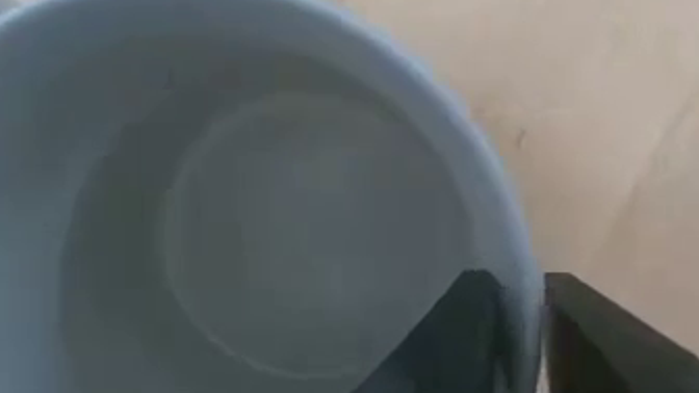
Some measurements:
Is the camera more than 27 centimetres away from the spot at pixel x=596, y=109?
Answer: no
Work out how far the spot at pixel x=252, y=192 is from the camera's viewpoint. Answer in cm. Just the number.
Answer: 16.3
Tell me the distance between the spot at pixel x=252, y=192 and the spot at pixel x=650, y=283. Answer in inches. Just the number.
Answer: 4.2
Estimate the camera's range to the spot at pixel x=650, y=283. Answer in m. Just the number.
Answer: 0.175
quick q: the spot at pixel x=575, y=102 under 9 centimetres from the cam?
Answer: no
